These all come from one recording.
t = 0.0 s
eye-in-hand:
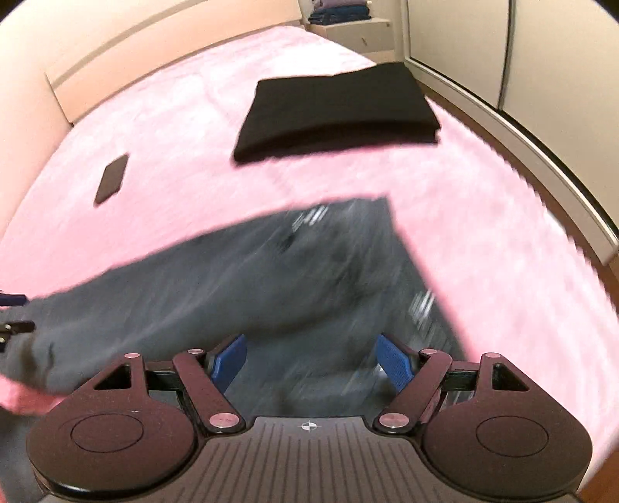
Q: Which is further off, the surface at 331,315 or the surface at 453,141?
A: The surface at 453,141.
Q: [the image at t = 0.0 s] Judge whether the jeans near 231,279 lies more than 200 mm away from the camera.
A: Yep.
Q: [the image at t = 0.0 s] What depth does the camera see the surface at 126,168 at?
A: 561 mm.
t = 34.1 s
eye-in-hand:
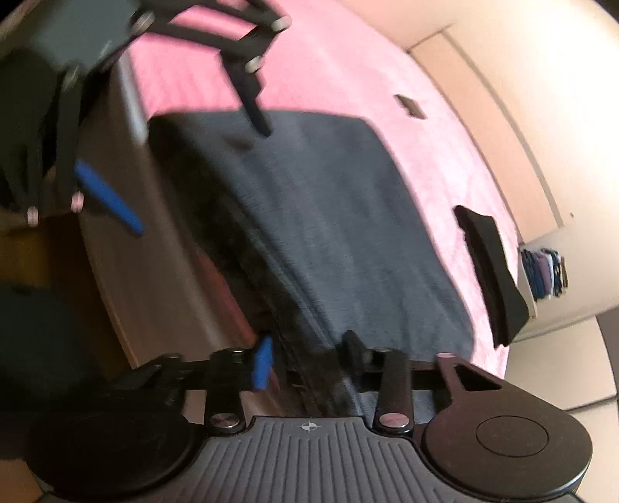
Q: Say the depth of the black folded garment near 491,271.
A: 468 mm.
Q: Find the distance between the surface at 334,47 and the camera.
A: 482 mm.
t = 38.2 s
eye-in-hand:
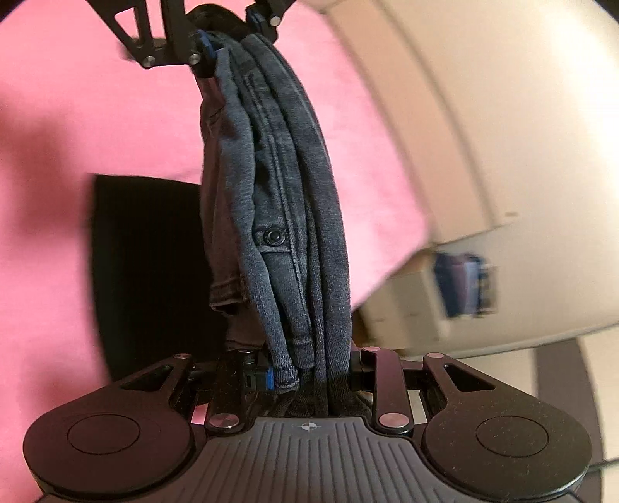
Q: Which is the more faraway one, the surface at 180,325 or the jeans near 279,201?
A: The surface at 180,325.
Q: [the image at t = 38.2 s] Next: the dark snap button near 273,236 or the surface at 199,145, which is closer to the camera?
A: The dark snap button near 273,236.
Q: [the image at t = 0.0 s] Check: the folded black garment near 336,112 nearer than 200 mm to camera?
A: Nope.
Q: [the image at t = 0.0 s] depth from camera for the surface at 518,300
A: 233 mm.
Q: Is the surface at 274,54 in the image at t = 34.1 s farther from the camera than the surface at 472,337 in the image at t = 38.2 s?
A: Nope.
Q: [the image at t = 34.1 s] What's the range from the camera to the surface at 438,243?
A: 362 mm.
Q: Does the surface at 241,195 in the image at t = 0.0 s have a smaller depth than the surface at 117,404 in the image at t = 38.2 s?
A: Nope.
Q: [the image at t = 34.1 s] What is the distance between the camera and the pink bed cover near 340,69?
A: 422 mm.
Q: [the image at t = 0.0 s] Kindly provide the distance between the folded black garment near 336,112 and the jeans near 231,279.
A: 306 mm.
